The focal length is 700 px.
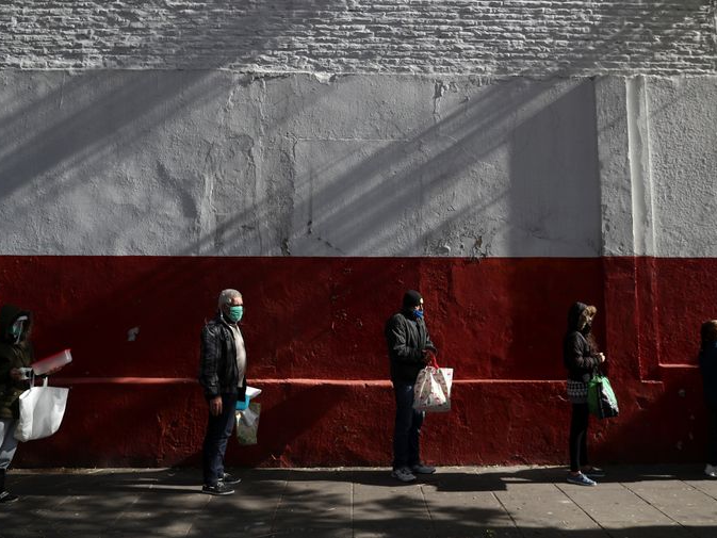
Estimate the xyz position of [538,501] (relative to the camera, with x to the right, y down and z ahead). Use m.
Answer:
(1.54, 1.99, 6.00)

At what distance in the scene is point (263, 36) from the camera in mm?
7642

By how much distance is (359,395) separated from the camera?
284 inches

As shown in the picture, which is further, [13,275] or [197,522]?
[13,275]

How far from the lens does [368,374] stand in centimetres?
734

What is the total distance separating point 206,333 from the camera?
6195 mm

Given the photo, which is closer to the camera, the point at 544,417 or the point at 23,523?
the point at 23,523

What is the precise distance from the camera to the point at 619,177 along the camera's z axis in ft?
24.7

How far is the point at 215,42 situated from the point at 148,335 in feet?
10.6

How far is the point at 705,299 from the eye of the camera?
24.7 feet

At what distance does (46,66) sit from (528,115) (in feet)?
17.2

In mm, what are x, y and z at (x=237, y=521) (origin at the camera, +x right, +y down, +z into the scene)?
(-950, 1975, 5497)

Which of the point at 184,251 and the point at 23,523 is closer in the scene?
the point at 23,523

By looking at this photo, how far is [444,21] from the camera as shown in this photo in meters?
7.66

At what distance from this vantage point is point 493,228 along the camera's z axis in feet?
24.6

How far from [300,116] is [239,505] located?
13.1 feet

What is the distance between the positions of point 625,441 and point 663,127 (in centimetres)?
342

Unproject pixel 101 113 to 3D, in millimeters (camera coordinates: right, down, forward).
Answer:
(-2744, -1663, 7519)

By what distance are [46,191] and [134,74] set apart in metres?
1.56

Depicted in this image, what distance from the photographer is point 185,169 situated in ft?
24.6

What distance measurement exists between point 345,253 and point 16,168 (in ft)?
11.8
